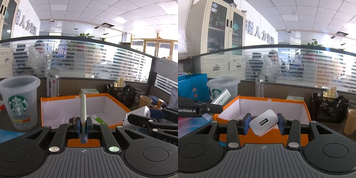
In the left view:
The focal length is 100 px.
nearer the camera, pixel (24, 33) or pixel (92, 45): pixel (92, 45)
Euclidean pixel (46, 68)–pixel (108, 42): 361mm
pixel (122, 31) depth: 4816mm
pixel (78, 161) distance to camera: 47mm
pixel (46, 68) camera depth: 492mm
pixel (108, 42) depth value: 525mm
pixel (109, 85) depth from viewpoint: 590mm
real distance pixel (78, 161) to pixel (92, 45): 539mm
